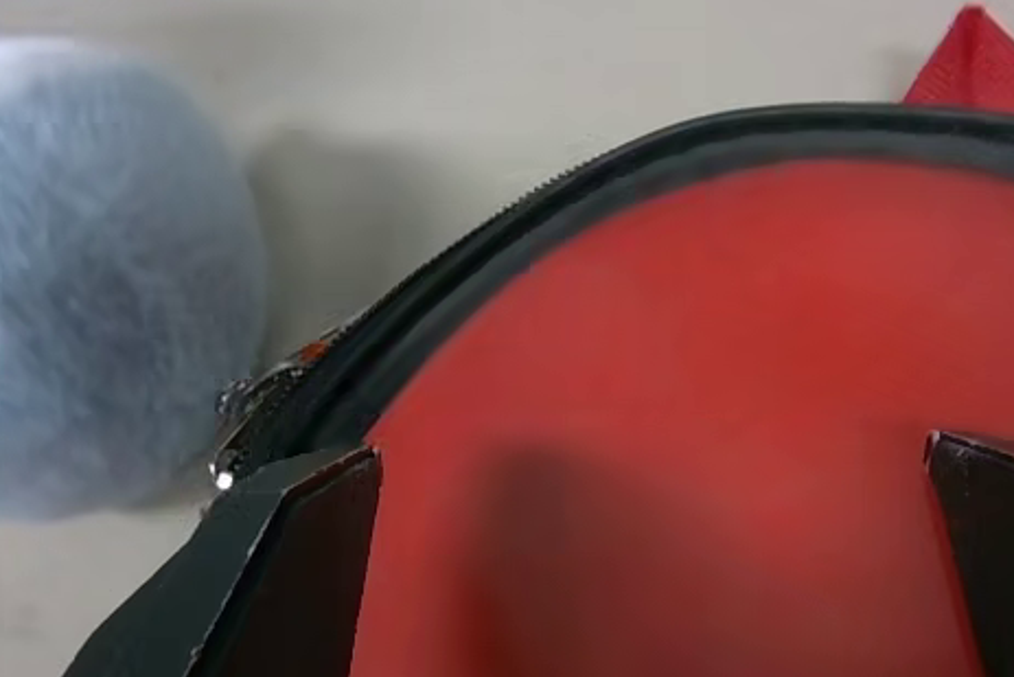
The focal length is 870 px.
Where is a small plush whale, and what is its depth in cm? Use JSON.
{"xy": [66, 270], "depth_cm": 12.8}
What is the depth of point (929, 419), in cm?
10.7
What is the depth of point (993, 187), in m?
0.123
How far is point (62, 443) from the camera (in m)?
0.134
